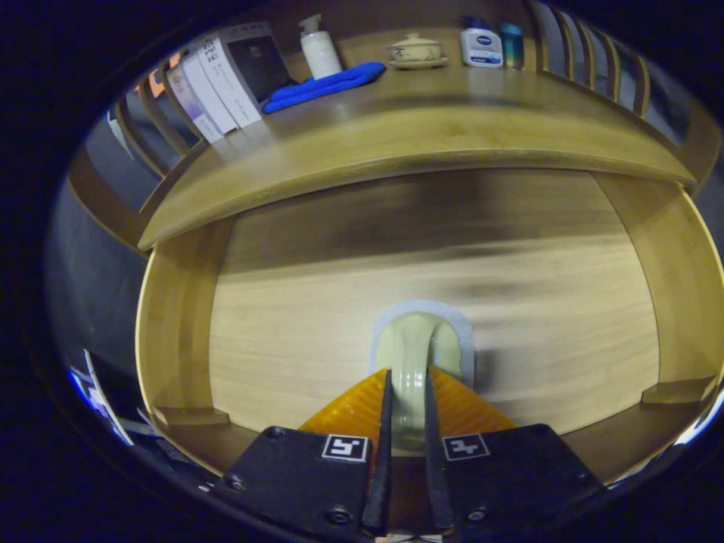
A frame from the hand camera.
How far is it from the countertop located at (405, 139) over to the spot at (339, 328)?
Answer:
Roughly 16.5 cm.
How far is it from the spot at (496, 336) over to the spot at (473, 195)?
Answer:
Roughly 16.2 cm.
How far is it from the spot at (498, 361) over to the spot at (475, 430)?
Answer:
Roughly 9.9 cm.
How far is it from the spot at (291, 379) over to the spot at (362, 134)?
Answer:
Roughly 22.1 cm.
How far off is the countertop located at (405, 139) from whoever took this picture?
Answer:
Roughly 11.1 cm.
